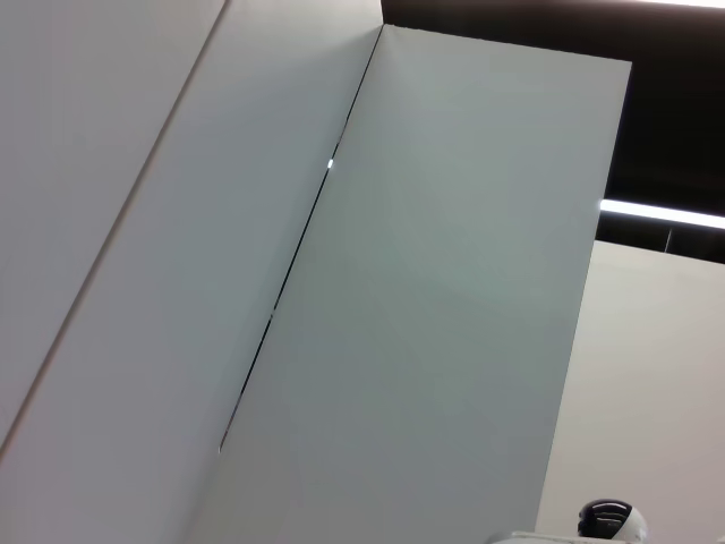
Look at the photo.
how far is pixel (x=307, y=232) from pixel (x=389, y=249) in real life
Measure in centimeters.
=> 12.0
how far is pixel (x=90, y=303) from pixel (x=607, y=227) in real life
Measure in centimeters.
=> 402.2
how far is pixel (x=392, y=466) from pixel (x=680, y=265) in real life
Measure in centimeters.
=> 278.7
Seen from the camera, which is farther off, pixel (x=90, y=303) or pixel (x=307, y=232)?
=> pixel (x=307, y=232)
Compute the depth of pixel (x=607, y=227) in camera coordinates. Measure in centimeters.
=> 416.9
